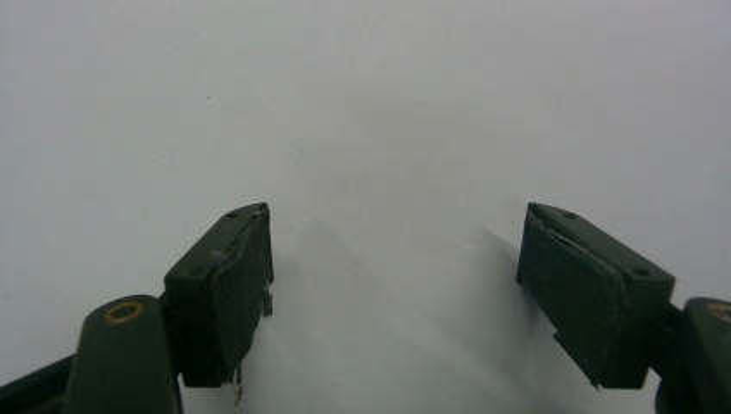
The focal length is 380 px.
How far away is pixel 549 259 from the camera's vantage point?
0.275 feet

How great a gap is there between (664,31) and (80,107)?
24.4 cm

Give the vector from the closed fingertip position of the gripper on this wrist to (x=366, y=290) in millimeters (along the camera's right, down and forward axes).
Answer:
(-8, 19, 0)

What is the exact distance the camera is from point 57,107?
14.3 centimetres

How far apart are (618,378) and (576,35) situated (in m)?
0.149

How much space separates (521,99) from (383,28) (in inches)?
2.63

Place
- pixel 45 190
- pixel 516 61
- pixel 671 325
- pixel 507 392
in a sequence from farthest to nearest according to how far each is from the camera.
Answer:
pixel 516 61, pixel 45 190, pixel 507 392, pixel 671 325

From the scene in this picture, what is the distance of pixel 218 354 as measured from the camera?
2.61 inches

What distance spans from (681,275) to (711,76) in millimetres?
93

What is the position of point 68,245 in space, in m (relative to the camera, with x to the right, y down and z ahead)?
(-0.093, 0.012, 0.117)

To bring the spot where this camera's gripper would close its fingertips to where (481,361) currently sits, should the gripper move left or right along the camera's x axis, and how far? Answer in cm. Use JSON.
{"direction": "right", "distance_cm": 2.4}

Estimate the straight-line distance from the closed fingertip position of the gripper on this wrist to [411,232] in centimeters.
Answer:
1.0

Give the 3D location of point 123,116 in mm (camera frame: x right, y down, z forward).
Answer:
(-92, -34, 141)

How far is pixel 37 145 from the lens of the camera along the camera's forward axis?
0.440ft

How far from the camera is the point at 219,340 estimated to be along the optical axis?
6.6cm

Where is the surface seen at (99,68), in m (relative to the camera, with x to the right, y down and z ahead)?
(-0.109, -0.057, 0.153)

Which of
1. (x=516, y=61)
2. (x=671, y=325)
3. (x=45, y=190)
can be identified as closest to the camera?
(x=671, y=325)

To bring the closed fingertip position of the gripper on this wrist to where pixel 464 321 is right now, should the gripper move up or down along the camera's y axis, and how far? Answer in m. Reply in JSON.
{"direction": "down", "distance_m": 0.027}

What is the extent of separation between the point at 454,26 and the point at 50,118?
0.166m

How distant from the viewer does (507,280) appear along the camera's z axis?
0.115 meters

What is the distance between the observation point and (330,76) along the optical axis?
150 mm

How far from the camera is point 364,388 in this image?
100 millimetres

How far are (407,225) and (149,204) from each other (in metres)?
0.086

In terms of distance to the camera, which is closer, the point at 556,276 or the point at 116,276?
the point at 556,276

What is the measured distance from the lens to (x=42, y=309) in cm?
10.7

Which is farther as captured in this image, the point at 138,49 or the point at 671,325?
the point at 138,49

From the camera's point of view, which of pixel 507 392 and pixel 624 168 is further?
pixel 624 168
